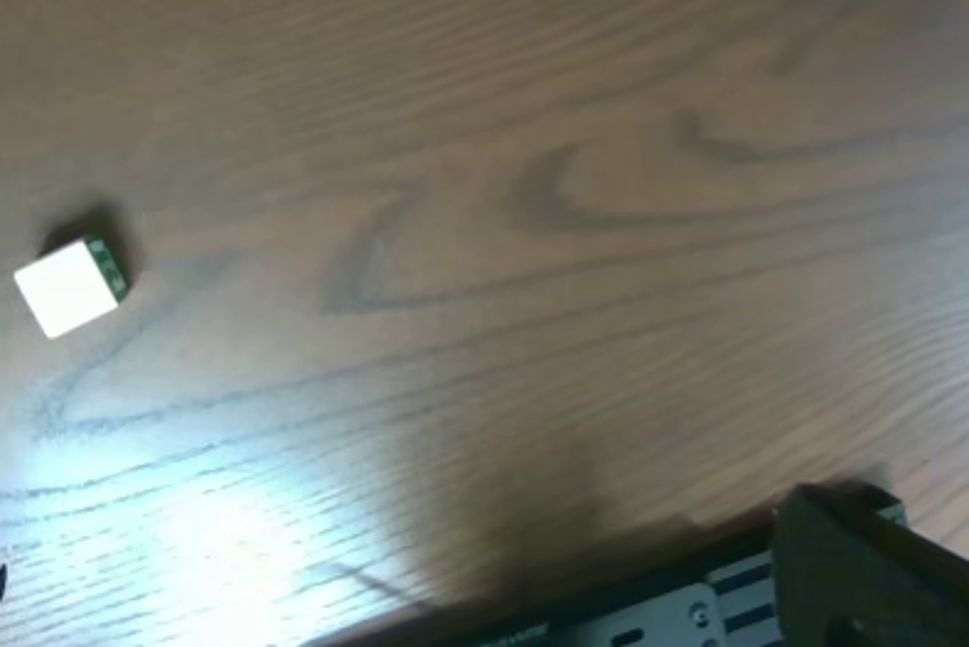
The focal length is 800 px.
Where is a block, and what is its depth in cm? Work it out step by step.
Location: (70, 284)
Edge pixels: (31, 306), (117, 263)
Span in the image = √((117 − 31)² + (306 − 263)²) = 96 px
Real span ≈ 3.6 cm
Depth = focal length × real span / span in the image = 800 × 3.6 / 96 = 30.0 cm
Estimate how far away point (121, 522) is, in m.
0.357
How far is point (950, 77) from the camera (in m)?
0.369
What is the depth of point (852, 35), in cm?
36.2
